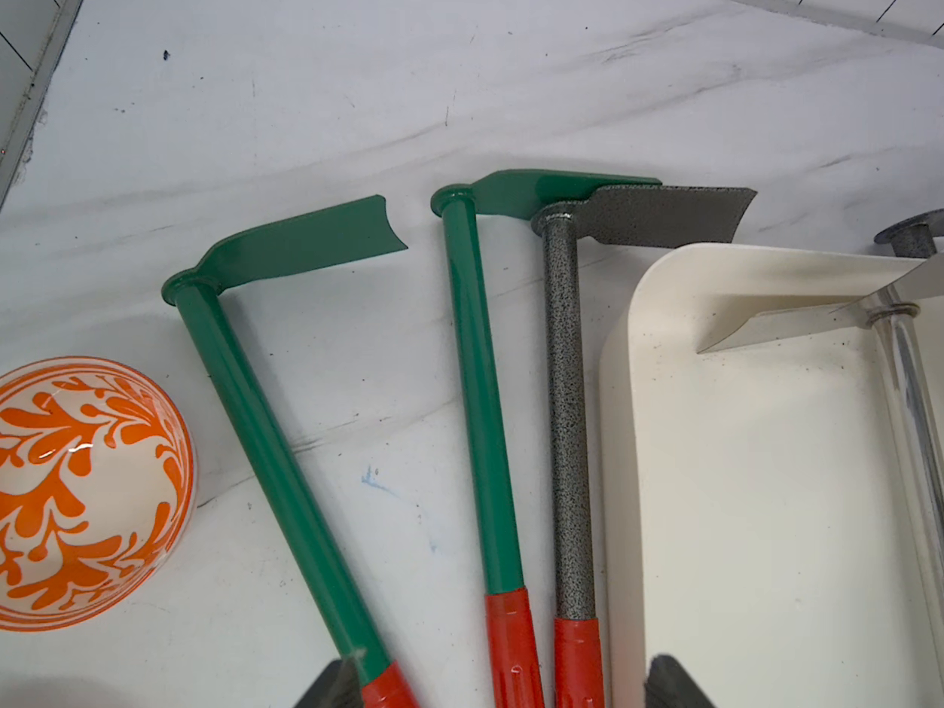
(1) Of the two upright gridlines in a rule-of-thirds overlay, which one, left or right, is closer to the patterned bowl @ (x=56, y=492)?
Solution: left
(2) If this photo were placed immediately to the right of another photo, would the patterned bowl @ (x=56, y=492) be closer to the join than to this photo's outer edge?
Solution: yes
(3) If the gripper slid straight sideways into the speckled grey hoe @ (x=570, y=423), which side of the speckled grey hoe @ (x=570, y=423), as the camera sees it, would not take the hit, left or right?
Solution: right
